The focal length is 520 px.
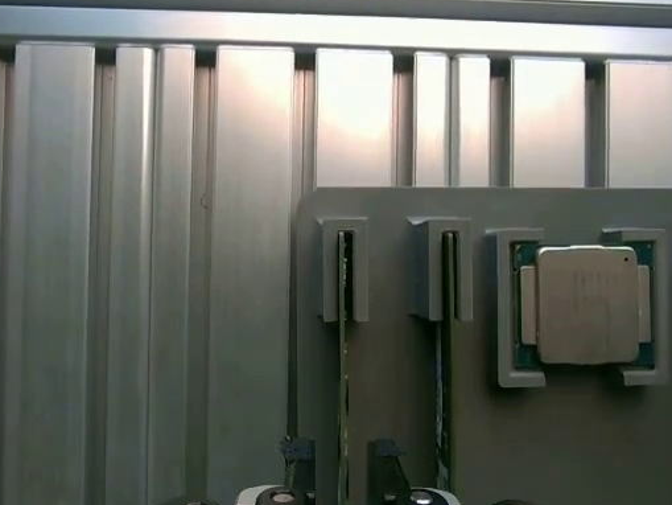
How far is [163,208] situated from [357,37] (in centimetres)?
10.4

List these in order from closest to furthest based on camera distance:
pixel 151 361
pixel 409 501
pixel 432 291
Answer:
pixel 409 501
pixel 432 291
pixel 151 361

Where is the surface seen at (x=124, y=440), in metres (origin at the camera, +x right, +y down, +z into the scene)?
(-0.082, 0.073, 0.197)

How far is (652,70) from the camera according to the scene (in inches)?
8.66

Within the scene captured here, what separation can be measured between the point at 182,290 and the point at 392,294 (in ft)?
0.269

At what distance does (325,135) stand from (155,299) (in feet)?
0.306

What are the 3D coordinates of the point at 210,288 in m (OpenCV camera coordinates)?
(-0.049, 0.014, 0.202)

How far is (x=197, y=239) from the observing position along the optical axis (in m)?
0.204

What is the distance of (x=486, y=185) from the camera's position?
0.213m

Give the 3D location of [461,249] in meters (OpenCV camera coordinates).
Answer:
(0.043, -0.001, 0.179)

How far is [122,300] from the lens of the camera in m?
0.200

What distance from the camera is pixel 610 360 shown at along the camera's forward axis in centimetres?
19.2

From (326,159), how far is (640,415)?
160 mm

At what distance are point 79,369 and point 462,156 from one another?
0.570ft

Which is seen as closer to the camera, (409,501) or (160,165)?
(409,501)

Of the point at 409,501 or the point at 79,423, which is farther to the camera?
the point at 79,423

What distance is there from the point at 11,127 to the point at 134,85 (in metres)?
0.051

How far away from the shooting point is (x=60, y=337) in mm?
197

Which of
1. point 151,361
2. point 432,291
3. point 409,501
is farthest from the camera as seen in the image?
point 151,361

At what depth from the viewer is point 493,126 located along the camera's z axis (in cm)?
22.0

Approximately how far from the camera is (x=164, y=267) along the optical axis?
0.202 metres

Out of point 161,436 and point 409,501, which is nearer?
point 409,501

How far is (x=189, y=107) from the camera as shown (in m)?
0.205
